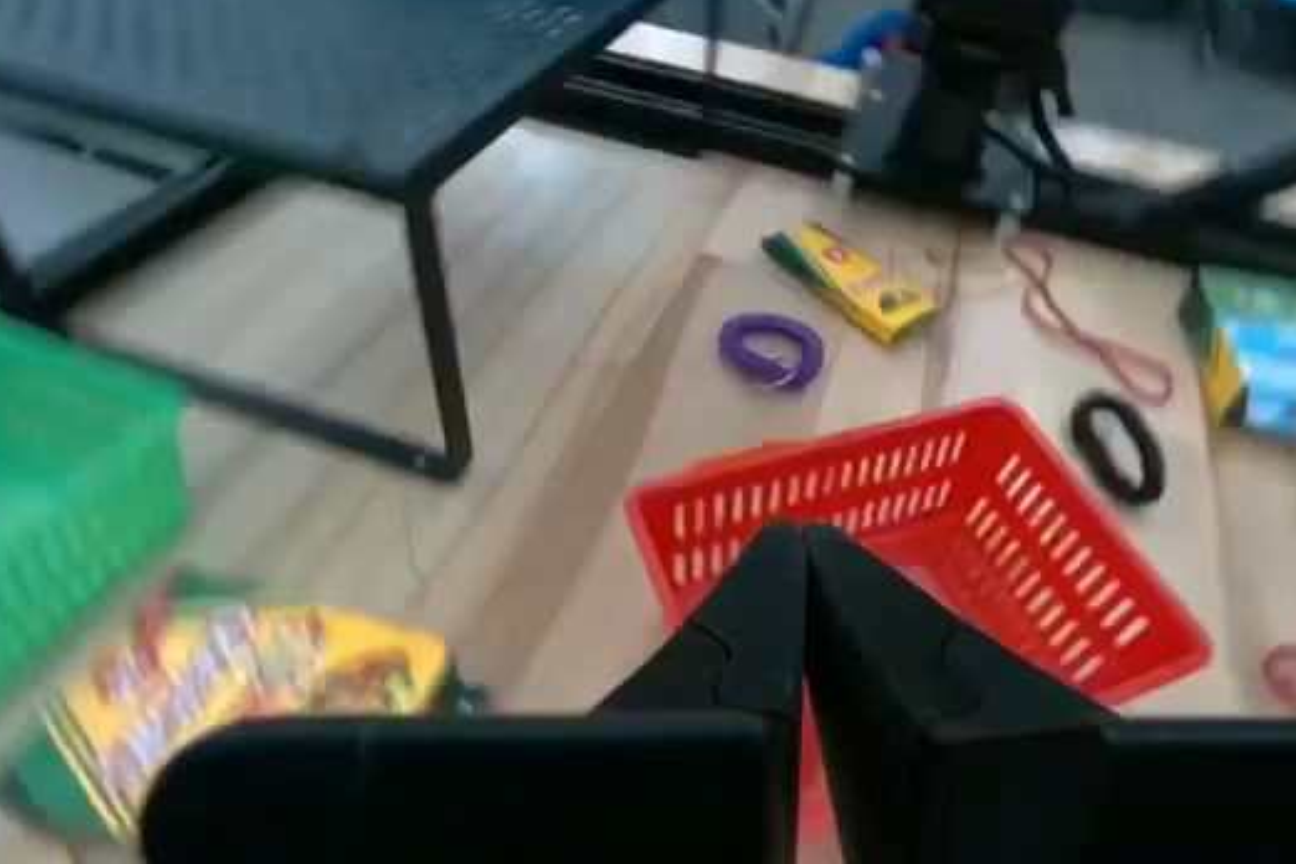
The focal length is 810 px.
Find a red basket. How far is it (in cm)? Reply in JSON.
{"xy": [947, 482], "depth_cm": 31.5}
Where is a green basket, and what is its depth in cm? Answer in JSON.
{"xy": [40, 418], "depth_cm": 29.5}
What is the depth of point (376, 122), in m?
0.25
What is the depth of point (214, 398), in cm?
34.1
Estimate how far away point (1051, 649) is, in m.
0.29
